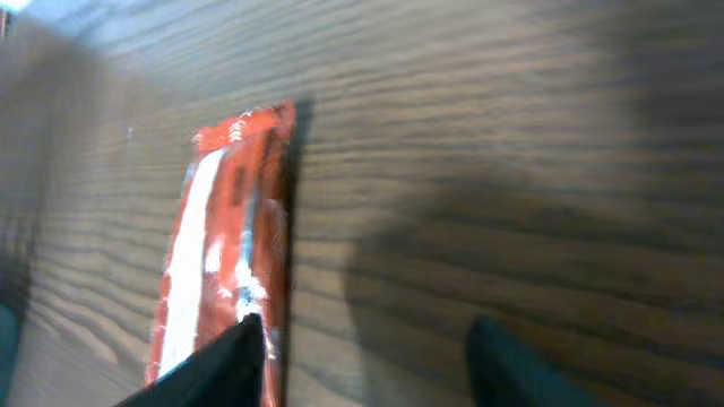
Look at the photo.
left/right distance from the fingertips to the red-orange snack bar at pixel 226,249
Left 4.7 centimetres
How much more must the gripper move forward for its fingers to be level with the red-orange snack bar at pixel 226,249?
3.6 centimetres
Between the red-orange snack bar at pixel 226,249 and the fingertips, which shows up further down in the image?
The fingertips
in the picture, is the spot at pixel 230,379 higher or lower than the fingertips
Lower
